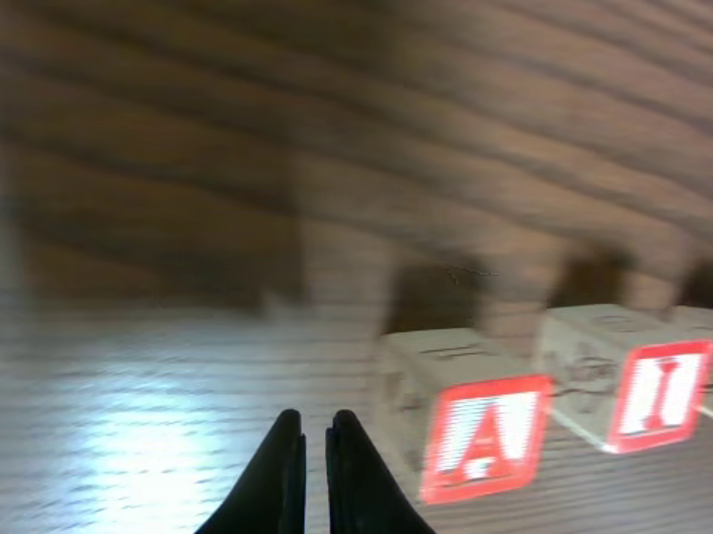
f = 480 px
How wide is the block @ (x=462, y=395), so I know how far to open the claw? 42 mm
